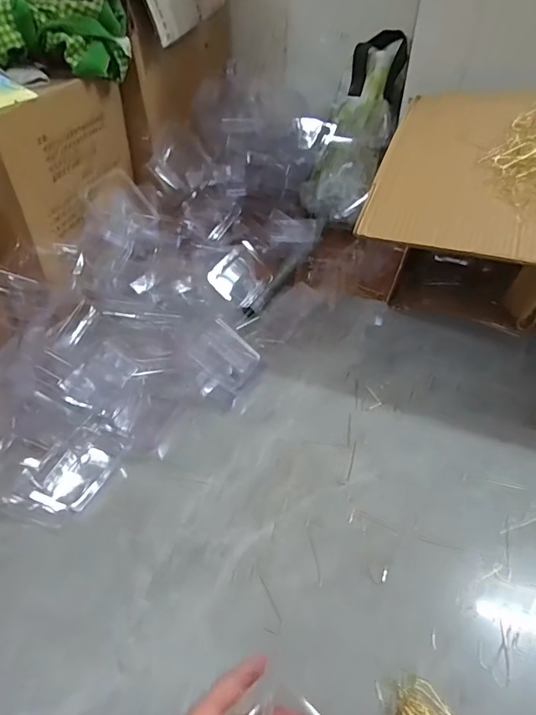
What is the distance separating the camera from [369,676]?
13.72 inches

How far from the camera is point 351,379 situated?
23.00 inches

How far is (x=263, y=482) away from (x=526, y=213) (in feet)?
1.31

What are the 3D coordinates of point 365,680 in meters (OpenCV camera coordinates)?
(0.072, 0.240, 0.346)

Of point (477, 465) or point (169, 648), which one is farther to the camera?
point (477, 465)

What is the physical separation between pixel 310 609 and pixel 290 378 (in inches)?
10.46

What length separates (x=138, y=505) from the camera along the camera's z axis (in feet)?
1.50

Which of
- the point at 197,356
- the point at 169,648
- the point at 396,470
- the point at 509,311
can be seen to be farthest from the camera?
the point at 509,311

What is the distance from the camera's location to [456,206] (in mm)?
516

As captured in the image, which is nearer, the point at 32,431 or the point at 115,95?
the point at 32,431

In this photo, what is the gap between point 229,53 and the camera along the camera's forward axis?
0.94 meters

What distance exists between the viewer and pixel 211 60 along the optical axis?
2.810 ft

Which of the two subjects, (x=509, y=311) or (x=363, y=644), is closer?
(x=363, y=644)

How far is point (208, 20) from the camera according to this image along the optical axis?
802 mm

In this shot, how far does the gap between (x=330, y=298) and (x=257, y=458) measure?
0.29 meters

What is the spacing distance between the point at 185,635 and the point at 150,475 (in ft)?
0.53

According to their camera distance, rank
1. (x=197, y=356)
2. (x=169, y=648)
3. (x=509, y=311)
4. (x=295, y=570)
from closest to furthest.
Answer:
(x=169, y=648) < (x=295, y=570) < (x=197, y=356) < (x=509, y=311)

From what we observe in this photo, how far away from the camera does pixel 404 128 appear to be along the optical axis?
2.072 feet

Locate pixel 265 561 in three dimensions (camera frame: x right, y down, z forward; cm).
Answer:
(-0.3, 18.0, 41.1)

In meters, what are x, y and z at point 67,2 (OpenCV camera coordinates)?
(-0.245, -0.435, 0.570)

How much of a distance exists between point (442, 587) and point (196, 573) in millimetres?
211

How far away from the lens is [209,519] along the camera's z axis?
17.37 inches

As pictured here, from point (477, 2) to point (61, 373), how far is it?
0.81 meters
